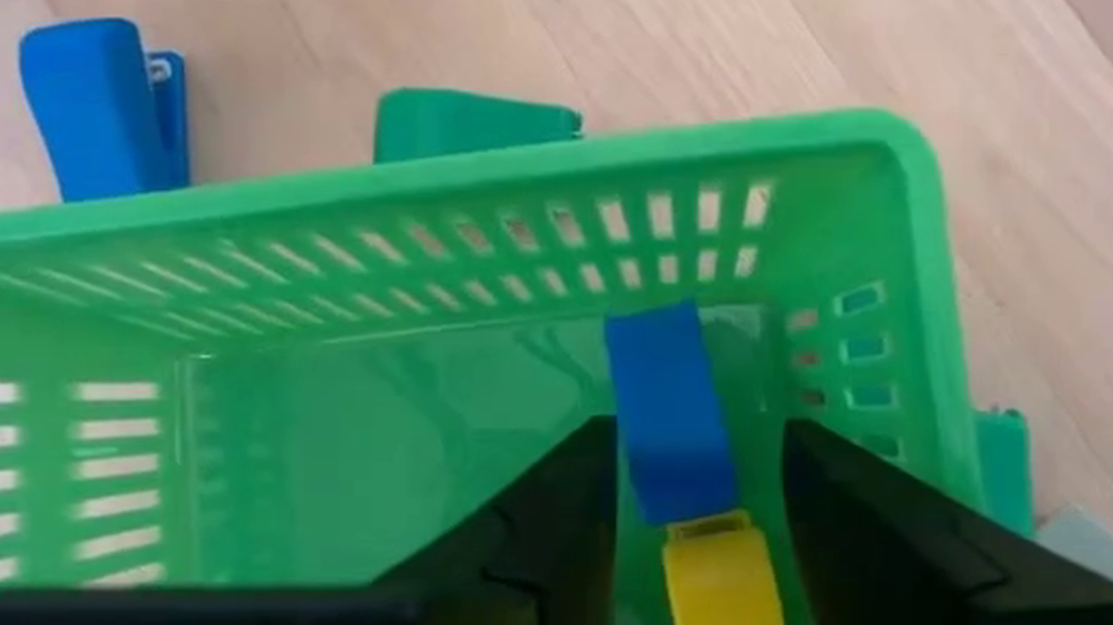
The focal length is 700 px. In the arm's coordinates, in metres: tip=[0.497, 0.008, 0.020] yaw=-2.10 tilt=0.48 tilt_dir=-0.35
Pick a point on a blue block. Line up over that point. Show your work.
Blue block: at (681, 471)
Going straight down, the gripper lands at: (711, 454)
Offset right in the image ≈ -0.004 m
Offset up in the image ≈ -0.003 m
Image right, in the arm's axes = (cos(yaw), sin(yaw)) = (cos(-2.10), sin(-2.10)) = (-0.505, -0.863)
Image up, in the arm's axes = (-sin(yaw), cos(yaw)) = (0.863, -0.505)
Move = offset right × image right + offset up × image up = -0.004 × (-0.505, -0.863) + (-0.003) × (0.863, -0.505) = (-0.001, 0.005) m
Goal = tip + move = (0.497, 0.008) + (-0.001, 0.005) = (0.496, 0.013) m
Distance to move = √((-0.001)² + 0.005²) = 0.005 m
Lined up before the move (within 0.02 m)? 0.005 < 0.02, so yes
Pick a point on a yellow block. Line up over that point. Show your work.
Yellow block: at (724, 602)
Going straight down, the gripper lands at: (711, 454)
Offset right in the image ≈ 0.002 m
Offset up in the image ≈ -0.022 m
Image right, in the arm's axes = (cos(yaw), sin(yaw)) = (cos(-2.10), sin(-2.10)) = (-0.505, -0.863)
Image up, in the arm's axes = (-sin(yaw), cos(yaw)) = (0.863, -0.505)
Move = offset right × image right + offset up × image up = 0.002 × (-0.505, -0.863) + (-0.022) × (0.863, -0.505) = (-0.020, 0.009) m
Goal = tip + move = (0.497, 0.008) + (-0.020, 0.009) = (0.477, 0.017) m
Distance to move = √((-0.020)² + 0.009²) = 0.022 m
Lined up before the move (within 0.02 m)? 0.022 ≥ 0.02, so no
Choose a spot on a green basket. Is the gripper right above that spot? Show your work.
Green basket: at (249, 341)
Going straight down, the gripper lands at: (711, 454)
Offset right in the image ≈ -0.092 m
Offset up in the image ≈ 0.021 m
Image right, in the arm's axes = (cos(yaw), sin(yaw)) = (cos(-2.10), sin(-2.10)) = (-0.505, -0.863)
Image up, in the arm's axes = (-sin(yaw), cos(yaw)) = (0.863, -0.505)
Move = offset right × image right + offset up × image up = -0.092 × (-0.505, -0.863) + 0.021 × (0.863, -0.505) = (0.065, 0.069) m
Goal = tip + move = (0.497, 0.008) + (0.065, 0.069) = (0.562, 0.077) m
Distance to move = √(0.065² + 0.069²) = 0.095 m
Lined up (within 0.02 m)? 0.095 ≥ 0.02, so no
